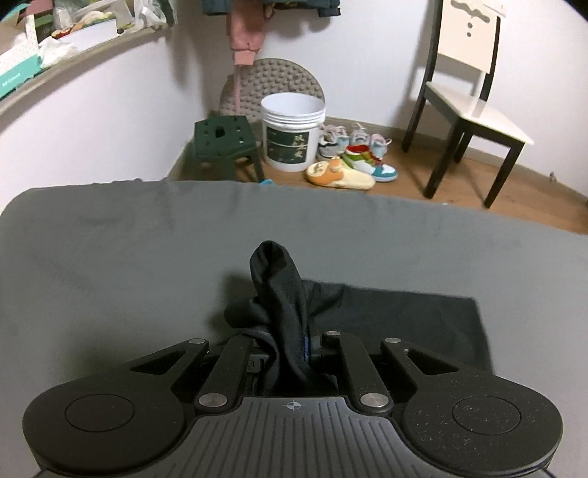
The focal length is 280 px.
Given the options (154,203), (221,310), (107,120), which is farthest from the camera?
(107,120)

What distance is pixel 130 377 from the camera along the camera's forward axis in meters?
0.063

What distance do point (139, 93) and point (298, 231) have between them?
757 mm

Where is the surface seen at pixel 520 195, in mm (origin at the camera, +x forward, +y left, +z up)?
(1241, -1403, 356)

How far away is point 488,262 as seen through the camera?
0.217 meters

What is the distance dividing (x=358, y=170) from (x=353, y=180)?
77 mm

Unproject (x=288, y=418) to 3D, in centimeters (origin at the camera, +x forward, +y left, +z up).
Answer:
(5.6, 0.1, -3.9)

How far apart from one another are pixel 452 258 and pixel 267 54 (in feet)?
4.086

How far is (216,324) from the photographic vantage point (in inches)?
6.65

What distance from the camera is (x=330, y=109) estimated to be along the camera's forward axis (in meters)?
1.249

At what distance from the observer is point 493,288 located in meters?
0.199

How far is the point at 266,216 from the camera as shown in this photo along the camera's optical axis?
23.0 cm

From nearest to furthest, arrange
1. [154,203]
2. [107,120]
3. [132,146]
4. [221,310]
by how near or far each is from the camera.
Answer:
[221,310] < [154,203] < [107,120] < [132,146]

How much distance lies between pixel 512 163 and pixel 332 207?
3.772 ft

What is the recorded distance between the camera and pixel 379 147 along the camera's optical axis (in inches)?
43.89

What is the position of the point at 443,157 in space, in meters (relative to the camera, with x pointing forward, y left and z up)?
(0.886, -0.568, 0.361)

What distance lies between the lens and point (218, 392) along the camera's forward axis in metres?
0.063

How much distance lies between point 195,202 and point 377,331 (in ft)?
0.612

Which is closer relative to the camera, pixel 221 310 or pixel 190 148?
pixel 221 310

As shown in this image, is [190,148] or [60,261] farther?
[190,148]

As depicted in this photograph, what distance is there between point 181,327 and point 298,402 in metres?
0.129

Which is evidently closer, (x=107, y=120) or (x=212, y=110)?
(x=107, y=120)

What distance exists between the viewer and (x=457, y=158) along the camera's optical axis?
129.0 cm
